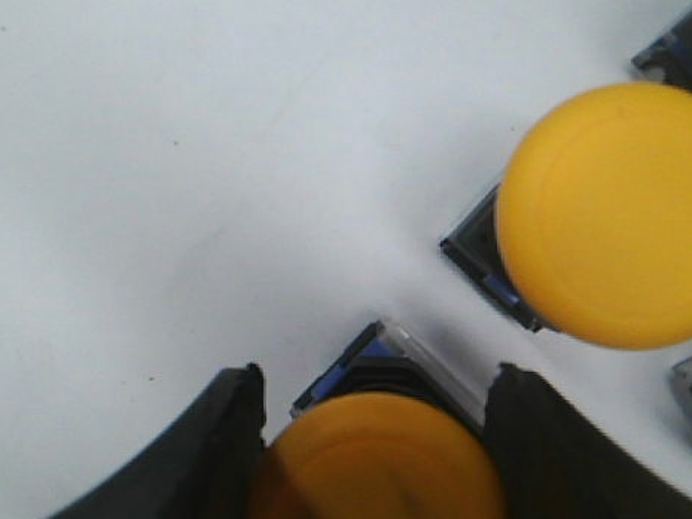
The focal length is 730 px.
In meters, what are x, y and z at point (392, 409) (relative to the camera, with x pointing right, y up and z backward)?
(0.007, -0.022, -0.105)

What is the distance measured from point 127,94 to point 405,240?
7.7 cm

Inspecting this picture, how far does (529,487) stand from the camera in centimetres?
10.2

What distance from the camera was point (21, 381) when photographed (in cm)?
18.2

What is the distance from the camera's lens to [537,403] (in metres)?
0.108

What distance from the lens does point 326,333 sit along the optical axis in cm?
17.9

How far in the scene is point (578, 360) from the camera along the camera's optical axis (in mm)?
177

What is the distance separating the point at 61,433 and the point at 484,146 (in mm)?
124

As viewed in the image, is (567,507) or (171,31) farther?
(171,31)

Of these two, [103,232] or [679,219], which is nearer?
[679,219]

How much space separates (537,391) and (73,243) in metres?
0.121

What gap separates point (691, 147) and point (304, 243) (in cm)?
9.9

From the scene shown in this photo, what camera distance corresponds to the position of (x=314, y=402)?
16.7 centimetres

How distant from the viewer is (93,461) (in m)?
0.181

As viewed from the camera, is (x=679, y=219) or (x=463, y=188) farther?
(x=463, y=188)

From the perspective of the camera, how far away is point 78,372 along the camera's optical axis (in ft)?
0.595

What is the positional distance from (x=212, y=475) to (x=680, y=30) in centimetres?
12.5

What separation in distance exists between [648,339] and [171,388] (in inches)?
4.63

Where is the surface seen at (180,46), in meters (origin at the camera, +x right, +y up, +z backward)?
(-0.040, 0.052, -0.181)

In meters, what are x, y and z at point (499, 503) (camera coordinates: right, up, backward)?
(0.022, -0.036, -0.107)

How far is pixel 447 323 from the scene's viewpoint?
7.00 inches
